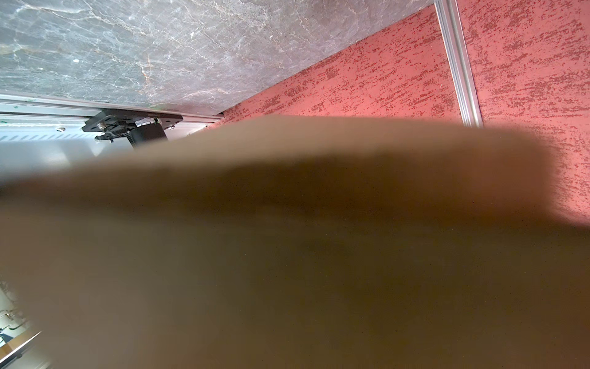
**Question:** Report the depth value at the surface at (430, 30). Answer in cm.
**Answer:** 60.5 cm

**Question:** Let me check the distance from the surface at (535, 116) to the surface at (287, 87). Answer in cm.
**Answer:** 62.1 cm

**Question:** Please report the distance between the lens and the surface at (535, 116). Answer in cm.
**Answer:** 45.4 cm

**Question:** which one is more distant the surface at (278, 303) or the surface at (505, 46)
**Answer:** the surface at (505, 46)

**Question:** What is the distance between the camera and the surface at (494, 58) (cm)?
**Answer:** 50.1 cm

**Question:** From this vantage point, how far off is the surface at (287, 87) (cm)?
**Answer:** 69.2 cm

